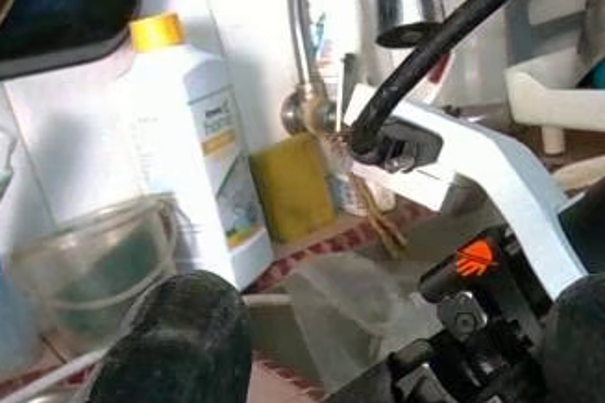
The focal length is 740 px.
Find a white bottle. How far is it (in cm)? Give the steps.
Position in the image: (180, 113)
Endpoints: (137, 166), (243, 140)
Apparent size = sqrt((243 - 137)^2 + (166 - 140)^2) = 109 px
Physical size ≈ 8.8 cm
Distance from the camera = focal length * physical size / apparent size = 740 * 8.8 / 109 = 59.7 cm
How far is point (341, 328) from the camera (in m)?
0.621
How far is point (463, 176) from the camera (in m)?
0.209
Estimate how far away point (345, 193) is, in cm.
74.2
